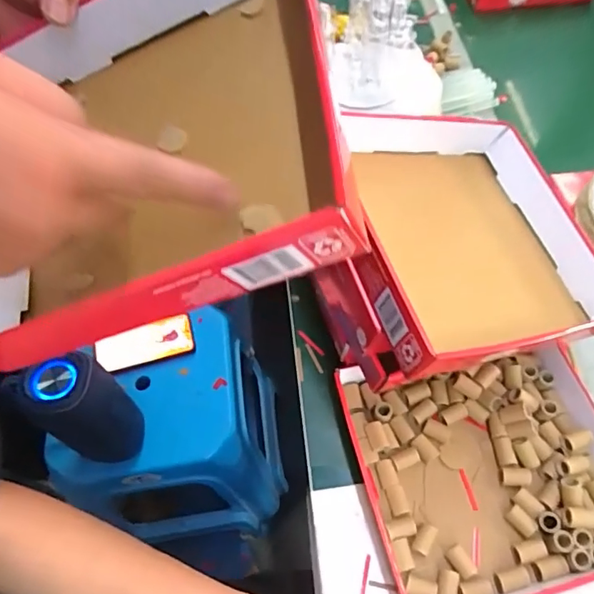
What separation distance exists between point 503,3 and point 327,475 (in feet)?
2.911

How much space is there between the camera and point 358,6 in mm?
624

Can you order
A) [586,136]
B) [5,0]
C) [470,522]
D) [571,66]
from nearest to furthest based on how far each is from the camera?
[5,0]
[470,522]
[571,66]
[586,136]

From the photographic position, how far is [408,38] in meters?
0.705

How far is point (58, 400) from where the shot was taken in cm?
56.5

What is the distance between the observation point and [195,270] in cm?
21.9

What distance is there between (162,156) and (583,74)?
122.4cm

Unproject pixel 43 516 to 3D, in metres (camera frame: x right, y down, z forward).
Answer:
(-0.193, 0.169, 0.376)

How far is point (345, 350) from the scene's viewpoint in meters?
0.457

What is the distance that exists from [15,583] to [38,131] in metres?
0.330

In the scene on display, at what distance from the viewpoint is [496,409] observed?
1.541 feet

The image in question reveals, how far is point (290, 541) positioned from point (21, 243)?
1.054m

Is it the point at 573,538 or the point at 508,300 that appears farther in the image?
the point at 508,300

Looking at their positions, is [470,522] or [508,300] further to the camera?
[508,300]

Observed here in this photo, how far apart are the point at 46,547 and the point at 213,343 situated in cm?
49.2

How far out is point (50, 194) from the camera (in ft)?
0.711

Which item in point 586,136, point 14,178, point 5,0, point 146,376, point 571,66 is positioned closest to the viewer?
point 14,178

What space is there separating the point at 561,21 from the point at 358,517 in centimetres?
100.0

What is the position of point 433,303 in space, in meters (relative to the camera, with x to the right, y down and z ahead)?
(0.165, 0.009, 0.579)

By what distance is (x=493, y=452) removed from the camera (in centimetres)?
45.9

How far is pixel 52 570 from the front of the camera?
1.169 ft

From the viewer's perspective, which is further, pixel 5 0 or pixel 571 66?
pixel 571 66

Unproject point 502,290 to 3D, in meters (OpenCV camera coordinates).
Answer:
(0.238, -0.006, 0.549)
